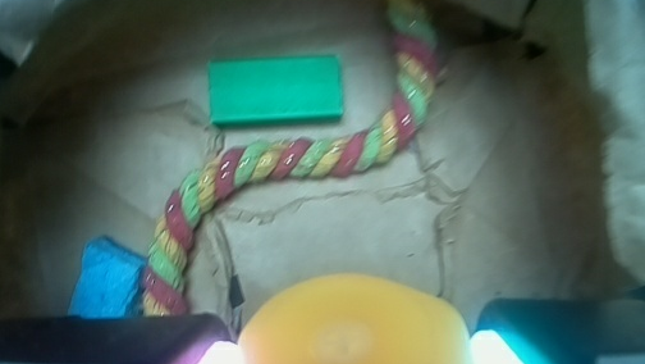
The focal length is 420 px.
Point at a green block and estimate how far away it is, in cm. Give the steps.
Pixel: (262, 90)
Edge pixels: (210, 94), (340, 86)
Size in the image = √((340 - 210)² + (94 - 86)²) = 130 px
Physical size ≈ 6.1 cm
Distance = focal length × physical size / size in the image = 420 × 6.1 / 130 = 19.7 cm
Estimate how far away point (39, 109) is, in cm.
19.9
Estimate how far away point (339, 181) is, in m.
0.212
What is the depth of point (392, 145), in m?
0.196
